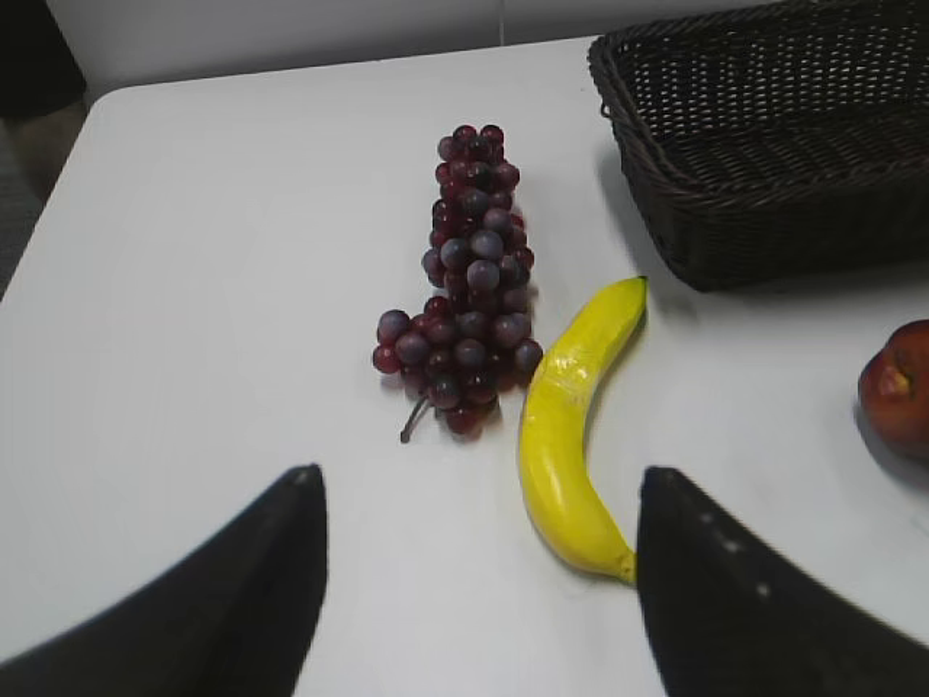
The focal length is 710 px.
the banana fingertip range (cm)	22.5
remaining gripper advance to the grape (cm)	27.1
side shift to align with the grape (cm; positive means right)	-0.4
the apple lateral offset from jaws (cm; use signs: + is right)	+18.8
